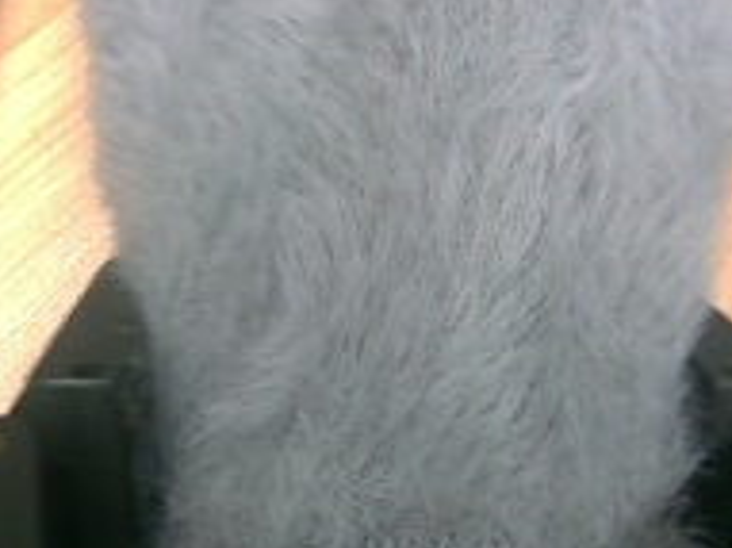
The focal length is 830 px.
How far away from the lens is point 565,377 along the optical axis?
3.62 inches

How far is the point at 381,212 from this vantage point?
0.10 metres

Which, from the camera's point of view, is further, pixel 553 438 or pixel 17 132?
pixel 17 132

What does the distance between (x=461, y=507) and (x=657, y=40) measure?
61mm

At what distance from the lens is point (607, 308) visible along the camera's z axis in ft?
0.31

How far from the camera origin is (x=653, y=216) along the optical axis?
99 millimetres

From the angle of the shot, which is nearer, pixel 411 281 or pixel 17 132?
pixel 411 281

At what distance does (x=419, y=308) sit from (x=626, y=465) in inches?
1.09

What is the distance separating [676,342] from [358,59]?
49 millimetres

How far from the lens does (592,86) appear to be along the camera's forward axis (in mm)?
102

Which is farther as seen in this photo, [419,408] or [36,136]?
[36,136]

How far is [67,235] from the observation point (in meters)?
0.13

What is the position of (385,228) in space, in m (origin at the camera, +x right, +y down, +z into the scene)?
(0.002, -0.005, 0.096)

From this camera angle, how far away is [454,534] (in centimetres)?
8.8

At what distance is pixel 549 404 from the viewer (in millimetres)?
91

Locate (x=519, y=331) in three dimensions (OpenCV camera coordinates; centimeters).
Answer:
(1.7, 0.6, 9.4)

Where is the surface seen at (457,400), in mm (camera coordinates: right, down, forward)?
(10, 14, 92)

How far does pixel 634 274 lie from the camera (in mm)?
96

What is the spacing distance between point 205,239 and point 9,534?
44 mm

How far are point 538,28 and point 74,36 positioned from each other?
0.08 metres
